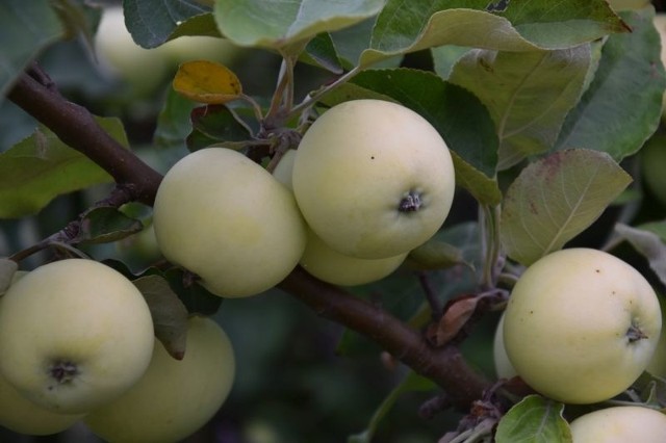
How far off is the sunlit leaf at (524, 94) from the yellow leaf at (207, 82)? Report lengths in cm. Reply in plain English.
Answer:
The direct distance between the yellow leaf at (207, 82) and the sunlit leaf at (524, 94) works out to 13.4 centimeters.
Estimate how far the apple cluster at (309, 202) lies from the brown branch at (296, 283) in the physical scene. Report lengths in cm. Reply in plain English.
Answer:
The estimated distance from the apple cluster at (309, 202) to the brown branch at (296, 283) is 7.6 centimeters.
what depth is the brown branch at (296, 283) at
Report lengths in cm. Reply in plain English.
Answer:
The depth of the brown branch at (296, 283) is 66.4 centimeters.
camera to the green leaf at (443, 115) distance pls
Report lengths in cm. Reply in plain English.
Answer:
Seen from the camera, the green leaf at (443, 115) lies at a depth of 65.9 centimeters.
